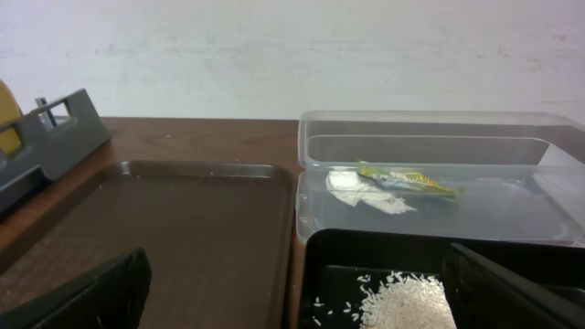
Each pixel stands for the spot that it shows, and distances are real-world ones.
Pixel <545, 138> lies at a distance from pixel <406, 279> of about 26.8 centimeters.
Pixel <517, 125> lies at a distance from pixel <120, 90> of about 70.3 centimeters.
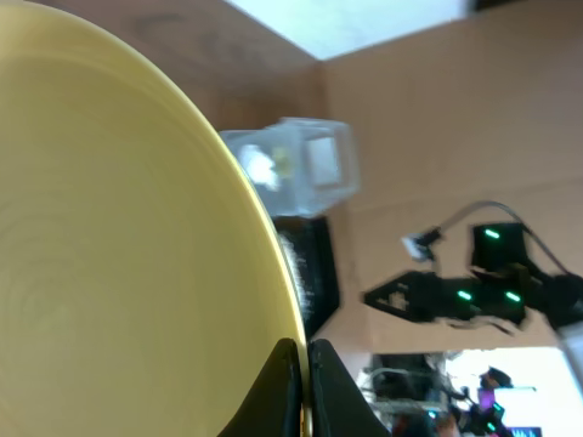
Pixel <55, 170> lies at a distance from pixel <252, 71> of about 56.3 centimeters.
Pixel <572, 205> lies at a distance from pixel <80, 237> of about 100.4 centimeters.
